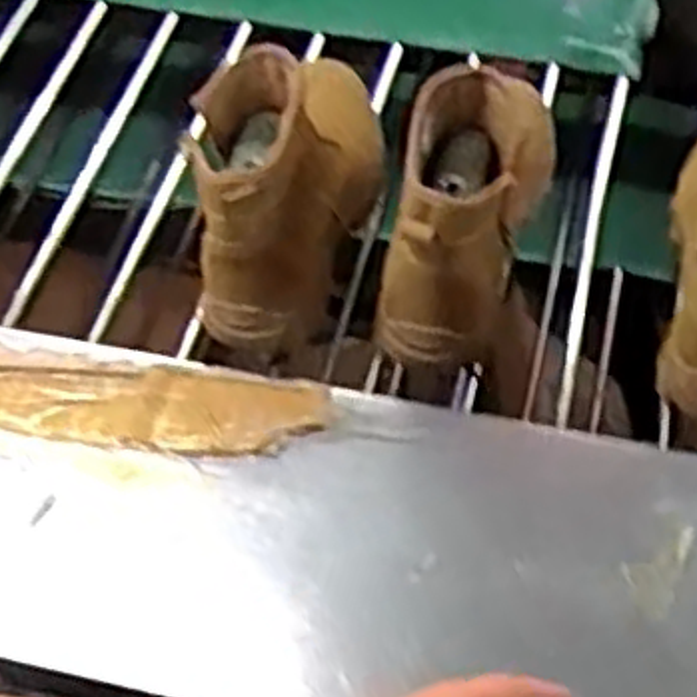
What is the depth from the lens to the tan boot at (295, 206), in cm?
84.5
